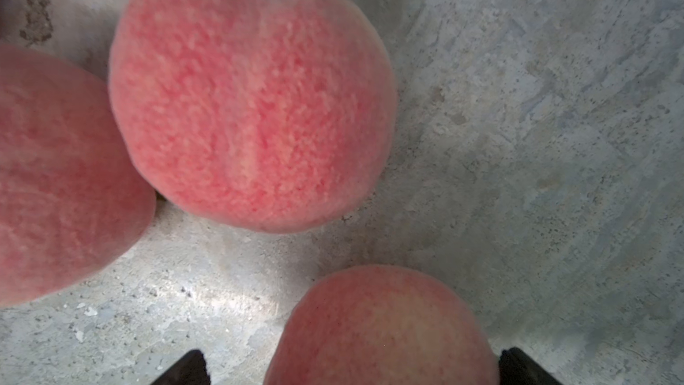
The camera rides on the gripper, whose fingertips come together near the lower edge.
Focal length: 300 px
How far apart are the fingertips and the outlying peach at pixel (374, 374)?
Around 2.5 cm

